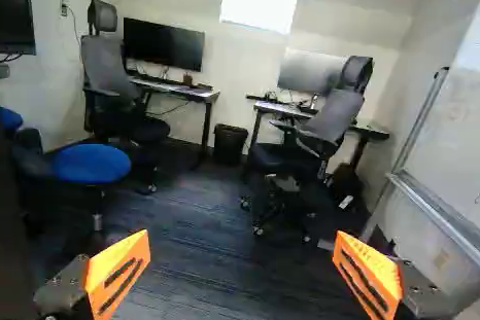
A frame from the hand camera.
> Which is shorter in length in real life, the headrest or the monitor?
headrest
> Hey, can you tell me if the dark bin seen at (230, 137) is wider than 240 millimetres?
Yes.
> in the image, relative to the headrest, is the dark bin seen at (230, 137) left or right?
right
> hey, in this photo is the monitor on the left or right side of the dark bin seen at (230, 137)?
left
